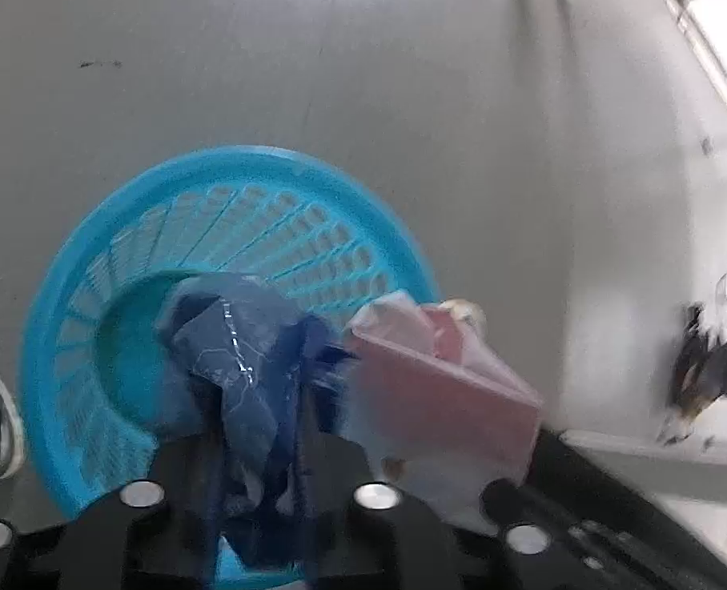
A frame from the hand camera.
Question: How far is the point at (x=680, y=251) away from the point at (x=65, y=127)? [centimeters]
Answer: 144.8 centimeters

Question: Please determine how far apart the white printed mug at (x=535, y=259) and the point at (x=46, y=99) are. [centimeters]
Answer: Not in view

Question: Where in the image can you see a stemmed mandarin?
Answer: Not in frame

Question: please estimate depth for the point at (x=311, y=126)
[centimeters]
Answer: 58.3 centimeters

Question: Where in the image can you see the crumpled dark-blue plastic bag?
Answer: (x=247, y=389)

